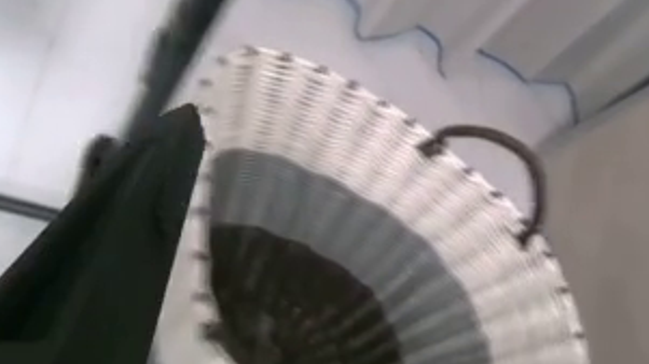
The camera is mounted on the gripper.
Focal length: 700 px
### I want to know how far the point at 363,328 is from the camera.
approx. 36.4 inches

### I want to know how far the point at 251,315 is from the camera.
approx. 37.5 inches

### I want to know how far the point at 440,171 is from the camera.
approx. 28.7 inches

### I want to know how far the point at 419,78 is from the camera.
approx. 55.4 inches

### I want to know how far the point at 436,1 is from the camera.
approx. 52.7 inches

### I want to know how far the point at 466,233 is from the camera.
approx. 29.8 inches

